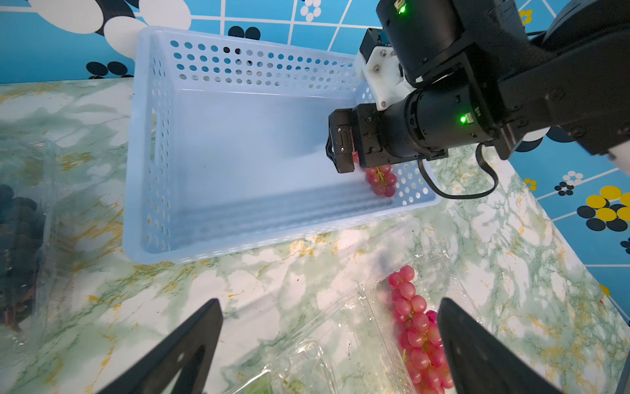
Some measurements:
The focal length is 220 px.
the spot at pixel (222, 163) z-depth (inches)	12
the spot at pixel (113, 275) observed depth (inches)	9
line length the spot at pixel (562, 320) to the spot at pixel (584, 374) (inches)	3
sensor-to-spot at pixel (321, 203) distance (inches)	13
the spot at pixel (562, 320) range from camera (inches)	15
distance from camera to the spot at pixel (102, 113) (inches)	11
